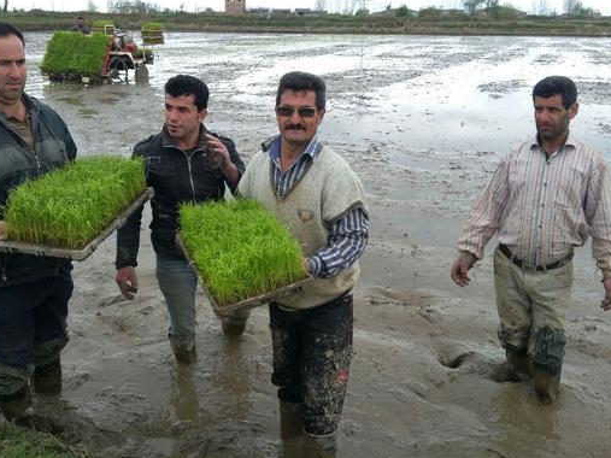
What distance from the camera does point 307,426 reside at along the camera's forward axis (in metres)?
3.54

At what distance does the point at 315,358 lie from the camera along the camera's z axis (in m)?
3.40

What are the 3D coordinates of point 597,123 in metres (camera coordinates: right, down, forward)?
(6.71, -2.43, 14.34)

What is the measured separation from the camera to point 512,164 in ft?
13.7

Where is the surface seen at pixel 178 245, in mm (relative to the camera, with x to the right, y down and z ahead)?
(-816, 105, 3899)

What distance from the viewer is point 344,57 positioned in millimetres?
31244

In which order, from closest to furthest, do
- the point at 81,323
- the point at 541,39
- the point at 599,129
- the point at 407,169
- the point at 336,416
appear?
the point at 336,416 < the point at 81,323 < the point at 407,169 < the point at 599,129 < the point at 541,39

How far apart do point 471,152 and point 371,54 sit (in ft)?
75.1

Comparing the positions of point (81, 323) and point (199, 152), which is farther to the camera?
point (81, 323)

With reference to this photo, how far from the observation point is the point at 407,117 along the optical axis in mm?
14757

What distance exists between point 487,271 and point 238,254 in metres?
4.18

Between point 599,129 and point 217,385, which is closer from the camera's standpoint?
point 217,385

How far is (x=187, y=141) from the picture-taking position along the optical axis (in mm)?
3992

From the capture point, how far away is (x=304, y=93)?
10.2 feet

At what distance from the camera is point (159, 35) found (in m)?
31.2

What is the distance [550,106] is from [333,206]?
1.70 metres

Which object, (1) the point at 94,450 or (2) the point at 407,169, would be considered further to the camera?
(2) the point at 407,169

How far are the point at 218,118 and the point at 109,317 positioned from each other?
9565mm

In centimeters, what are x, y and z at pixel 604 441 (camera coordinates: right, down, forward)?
(198, 141, 408)

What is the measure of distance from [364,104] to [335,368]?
14.1 m

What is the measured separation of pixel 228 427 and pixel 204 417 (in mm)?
216

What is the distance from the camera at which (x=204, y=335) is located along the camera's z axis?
5.36 m

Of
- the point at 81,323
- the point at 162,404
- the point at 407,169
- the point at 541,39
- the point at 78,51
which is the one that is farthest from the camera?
the point at 541,39
